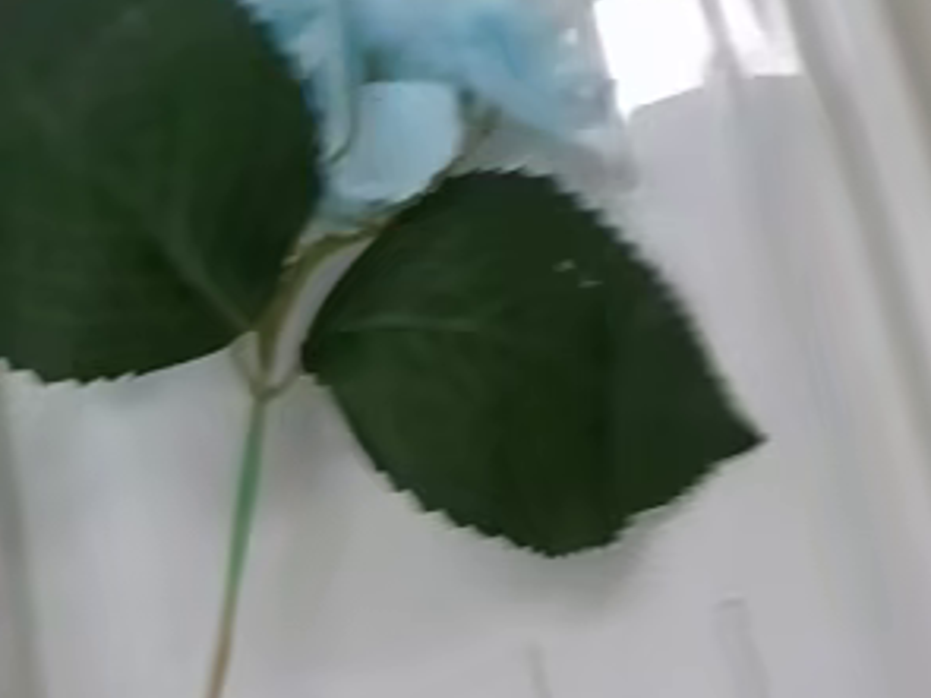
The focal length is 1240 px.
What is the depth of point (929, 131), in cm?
31.9
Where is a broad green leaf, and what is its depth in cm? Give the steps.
Position in the image: (519, 361)
Edge pixels: (406, 213), (626, 525)
Apparent size = √((626 - 406)² + (525 - 213)²) = 382 px
True size ≈ 8.8 cm
Depth = focal length · true size / apparent size = 1240 · 8.8 / 382 = 28.6 cm
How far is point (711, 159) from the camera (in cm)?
32.2
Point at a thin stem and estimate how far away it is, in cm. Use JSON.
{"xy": [250, 472], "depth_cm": 32.9}
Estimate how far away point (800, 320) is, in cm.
31.0
